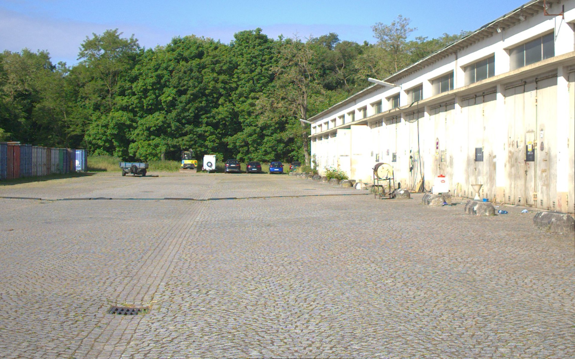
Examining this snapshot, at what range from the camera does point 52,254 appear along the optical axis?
16.1 meters

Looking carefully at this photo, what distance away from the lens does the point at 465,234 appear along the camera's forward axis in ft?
64.4

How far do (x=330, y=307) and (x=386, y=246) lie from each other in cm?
710

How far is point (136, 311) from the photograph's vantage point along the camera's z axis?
11239 millimetres

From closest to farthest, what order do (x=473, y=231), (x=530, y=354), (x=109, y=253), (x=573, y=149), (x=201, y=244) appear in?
(x=530, y=354)
(x=109, y=253)
(x=201, y=244)
(x=473, y=231)
(x=573, y=149)

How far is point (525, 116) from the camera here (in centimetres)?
3058

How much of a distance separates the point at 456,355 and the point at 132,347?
2.75 meters

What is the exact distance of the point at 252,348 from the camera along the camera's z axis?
27.7 feet

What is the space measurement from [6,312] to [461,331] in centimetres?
448

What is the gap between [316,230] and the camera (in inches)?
843

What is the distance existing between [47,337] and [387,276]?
5332 mm

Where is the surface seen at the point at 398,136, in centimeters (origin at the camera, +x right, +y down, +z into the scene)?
(605, -209, 5488)

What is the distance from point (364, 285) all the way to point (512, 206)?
1903 centimetres

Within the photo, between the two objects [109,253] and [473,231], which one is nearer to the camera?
[109,253]

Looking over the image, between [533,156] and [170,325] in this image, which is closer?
[170,325]

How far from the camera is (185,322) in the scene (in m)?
10.0

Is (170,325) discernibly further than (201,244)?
No

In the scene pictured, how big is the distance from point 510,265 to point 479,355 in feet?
21.3

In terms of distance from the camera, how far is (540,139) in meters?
29.1

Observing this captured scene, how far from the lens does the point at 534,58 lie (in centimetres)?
2981

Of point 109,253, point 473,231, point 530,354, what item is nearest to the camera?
point 530,354

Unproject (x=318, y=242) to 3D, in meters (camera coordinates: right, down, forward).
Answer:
(0.59, 1.19, 18.32)

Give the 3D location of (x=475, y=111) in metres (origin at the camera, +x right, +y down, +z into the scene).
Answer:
(6.86, -2.32, 37.15)
